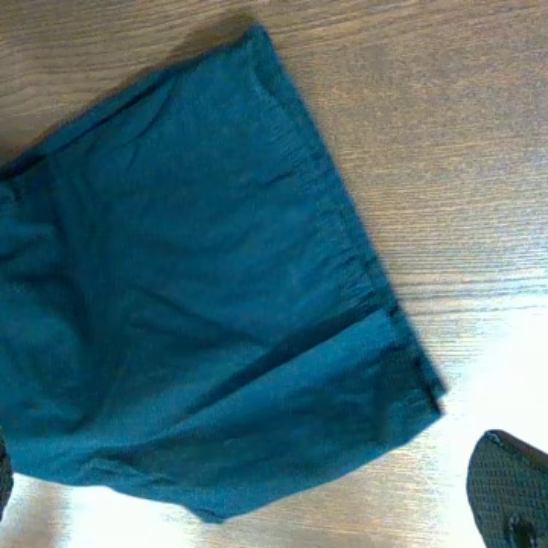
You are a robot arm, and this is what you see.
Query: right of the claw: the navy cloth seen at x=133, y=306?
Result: No
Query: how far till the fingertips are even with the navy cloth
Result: 25.7 centimetres
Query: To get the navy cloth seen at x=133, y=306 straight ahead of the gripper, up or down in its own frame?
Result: Down
